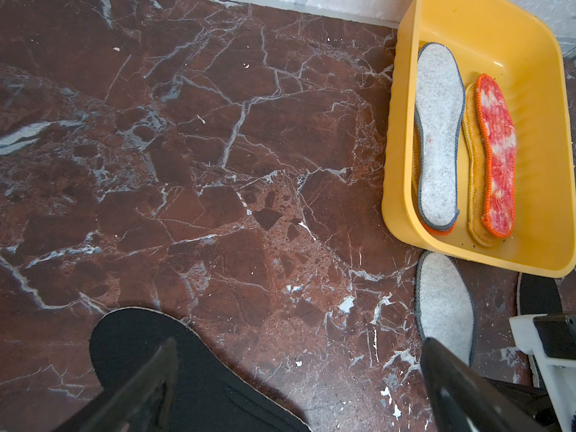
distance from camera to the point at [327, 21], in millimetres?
341 mm
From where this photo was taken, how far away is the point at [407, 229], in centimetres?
24.6 cm
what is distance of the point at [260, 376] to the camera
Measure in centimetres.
24.6 cm
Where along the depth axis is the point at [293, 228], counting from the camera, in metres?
0.278 m
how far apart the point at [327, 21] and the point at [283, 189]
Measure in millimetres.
246 mm
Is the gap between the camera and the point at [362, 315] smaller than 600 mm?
yes
